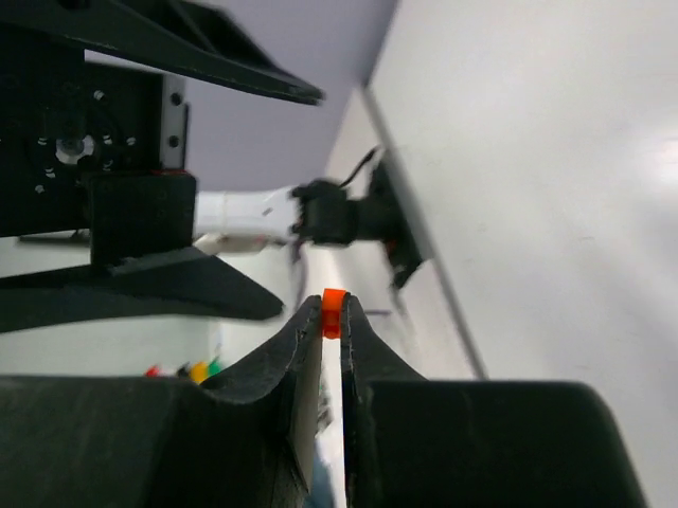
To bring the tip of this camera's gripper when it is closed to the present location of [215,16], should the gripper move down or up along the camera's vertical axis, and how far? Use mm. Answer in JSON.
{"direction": "up", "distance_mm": 116}

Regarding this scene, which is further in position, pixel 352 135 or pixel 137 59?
pixel 352 135

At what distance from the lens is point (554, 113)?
33.7cm

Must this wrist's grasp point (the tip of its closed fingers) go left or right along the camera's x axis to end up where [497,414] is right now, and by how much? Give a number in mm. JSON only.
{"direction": "right", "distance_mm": 17}

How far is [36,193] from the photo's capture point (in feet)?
0.561

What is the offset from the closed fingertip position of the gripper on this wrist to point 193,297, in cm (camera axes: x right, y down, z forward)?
(-5.8, 0.0, 2.1)

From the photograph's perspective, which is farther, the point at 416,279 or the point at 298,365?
the point at 416,279

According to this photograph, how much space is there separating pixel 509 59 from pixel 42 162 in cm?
38.1

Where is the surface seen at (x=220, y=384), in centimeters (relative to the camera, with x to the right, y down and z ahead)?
(-2.2, 2.3, 7.1)

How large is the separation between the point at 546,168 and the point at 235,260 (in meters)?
2.494

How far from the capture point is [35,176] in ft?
0.553

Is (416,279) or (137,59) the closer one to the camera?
(137,59)

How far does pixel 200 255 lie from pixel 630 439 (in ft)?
0.974

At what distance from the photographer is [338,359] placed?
8.8 cm

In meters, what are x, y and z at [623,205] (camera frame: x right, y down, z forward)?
(0.189, -0.031, 0.281)

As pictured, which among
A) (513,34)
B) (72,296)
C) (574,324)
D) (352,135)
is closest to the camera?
(72,296)

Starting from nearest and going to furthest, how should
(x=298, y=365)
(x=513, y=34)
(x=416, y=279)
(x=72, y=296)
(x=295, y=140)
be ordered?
(x=298, y=365), (x=72, y=296), (x=513, y=34), (x=416, y=279), (x=295, y=140)

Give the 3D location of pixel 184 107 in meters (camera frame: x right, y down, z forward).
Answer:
(-0.078, -0.069, 0.198)

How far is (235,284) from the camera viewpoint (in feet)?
0.615

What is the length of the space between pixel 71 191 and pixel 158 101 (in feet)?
0.181

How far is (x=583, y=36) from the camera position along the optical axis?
1.024 feet

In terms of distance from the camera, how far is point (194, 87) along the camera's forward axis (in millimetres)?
702

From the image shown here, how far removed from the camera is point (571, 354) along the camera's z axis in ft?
1.046

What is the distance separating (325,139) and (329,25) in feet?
0.735

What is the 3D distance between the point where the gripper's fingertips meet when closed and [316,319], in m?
0.033

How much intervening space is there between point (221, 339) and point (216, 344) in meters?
0.052

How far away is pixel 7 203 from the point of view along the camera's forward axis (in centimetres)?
16.6
